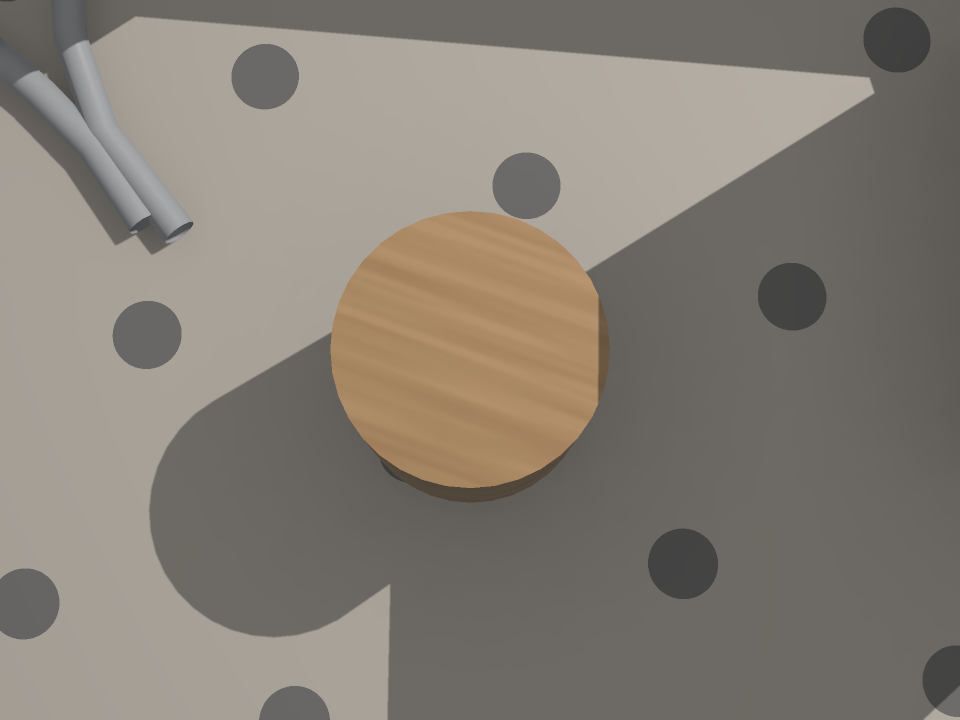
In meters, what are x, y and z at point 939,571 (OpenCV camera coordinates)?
(0.088, 0.041, 0.325)

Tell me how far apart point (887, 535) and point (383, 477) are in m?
0.098

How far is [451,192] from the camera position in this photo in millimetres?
334

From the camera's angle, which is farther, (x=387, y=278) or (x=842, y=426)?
(x=842, y=426)

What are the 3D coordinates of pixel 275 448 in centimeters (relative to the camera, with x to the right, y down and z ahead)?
(-4.0, 1.7, 32.8)

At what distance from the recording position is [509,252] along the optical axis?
279 millimetres

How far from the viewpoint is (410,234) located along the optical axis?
0.915 ft

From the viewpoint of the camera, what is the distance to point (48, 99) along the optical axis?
330mm

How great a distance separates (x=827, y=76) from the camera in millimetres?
337

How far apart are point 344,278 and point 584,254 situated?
0.156ft

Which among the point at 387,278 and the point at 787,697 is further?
the point at 787,697

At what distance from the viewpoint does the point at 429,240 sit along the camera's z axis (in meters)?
0.279

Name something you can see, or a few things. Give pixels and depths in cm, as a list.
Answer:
- cylinder (470,354): 27.6 cm

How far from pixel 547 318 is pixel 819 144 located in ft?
0.291

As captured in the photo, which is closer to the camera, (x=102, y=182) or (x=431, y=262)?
(x=431, y=262)

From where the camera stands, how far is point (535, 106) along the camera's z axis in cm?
33.7

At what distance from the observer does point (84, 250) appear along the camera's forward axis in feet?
1.091
